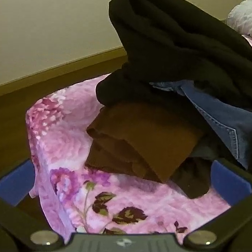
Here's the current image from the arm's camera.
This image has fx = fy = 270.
Query: So which is further, the surface at 15,71 or the surface at 133,211? Reply in plain English.
Result: Of the surface at 15,71 and the surface at 133,211, the one with the larger depth is the surface at 15,71.
Query: Checking: how far is the surface at 62,43 from the surface at 15,71? Reply in plain English.
Result: The segment joining the surface at 62,43 and the surface at 15,71 has a length of 37 cm.
Query: Depth to the surface at 17,139, please. Reply in plain English.
Result: The distance from the camera to the surface at 17,139 is 150 cm.
Query: From the camera, how far is the surface at 20,34? Reply in plain English.
Result: The distance from the camera to the surface at 20,34 comes out to 152 cm.
